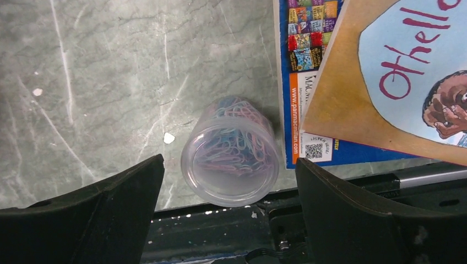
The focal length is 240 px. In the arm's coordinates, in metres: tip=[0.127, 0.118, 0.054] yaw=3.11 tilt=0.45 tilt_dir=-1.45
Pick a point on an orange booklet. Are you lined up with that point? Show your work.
Orange booklet: pixel (388, 104)
Spot straight below the gripper: (229, 158)
Offset right in the picture ~ 0.097 m
Offset up in the picture ~ 0.033 m
Picture right, in the arm's axes = (cos(yaw), sin(yaw)) = (cos(3.11), sin(3.11)) = (-1.000, 0.032)
Picture up, in the arm's axes = (-sin(yaw), cos(yaw)) = (-0.032, -1.000)
Move = offset right * picture right + offset up * picture up = 0.097 * (-1.000, 0.032) + 0.033 * (-0.032, -1.000) = (-0.098, -0.030) m
New position = tip + move = (0.127, 0.118) + (-0.098, -0.030) = (0.029, 0.088) m
Length of the move = sqrt((-0.098)**2 + (-0.030)**2) = 0.102 m
Lined up (within 0.02 m)? 0.102 >= 0.02, so no
